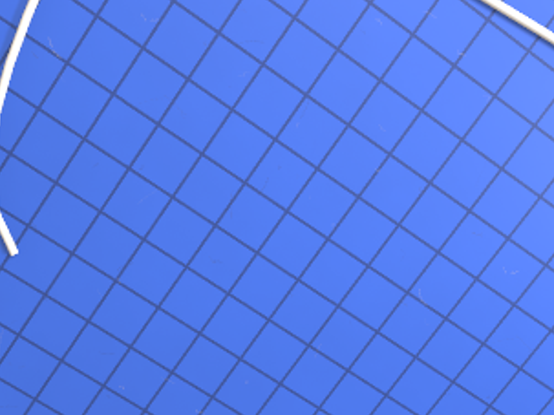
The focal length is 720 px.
i need the depth for the spot at (392, 388)
Give it in millimeters. No need to be exact. Answer in a sentence.
Answer:
From the lens, the spot at (392, 388) is about 377 mm away.
What's the depth of the spot at (404, 103) in this frame (millimeters)? No need to be exact. Answer in a sentence.
Answer:
Looking through the camera, the spot at (404, 103) is about 350 mm away.
Find the depth of the spot at (26, 123). Give it in millimeters. No need to be exact. Answer in a sentence.
Answer:
The spot at (26, 123) has a depth from the camera of 321 mm.
Give me the depth of the spot at (467, 187). Give it in millimeters. No need to be exact. Answer in a sentence.
Answer:
The spot at (467, 187) is at a depth of 363 mm.
Tell me how far into the scene the spot at (293, 373) sits, measured from the camera. Give it in millimeters. No need to be exact. Answer in a sentence.
Answer:
By my estimate, the spot at (293, 373) is 367 mm from the camera.
So how far is the spot at (95, 372) from the spot at (392, 388) (millimeters)? No need to be exact. Answer in a sentence.
Answer:
Between the spot at (95, 372) and the spot at (392, 388), the distance is 152 mm.
Let me know the depth of the spot at (95, 372). Give it in millimeters. No need to be exact. Answer in a sentence.
Answer:
Measured from the camera, the spot at (95, 372) is 349 mm away.
What's the distance to the spot at (514, 258) from the camera position (millimeters)? No need to be exact. Answer in a sentence.
Answer:
The range from the camera to the spot at (514, 258) is 375 mm.
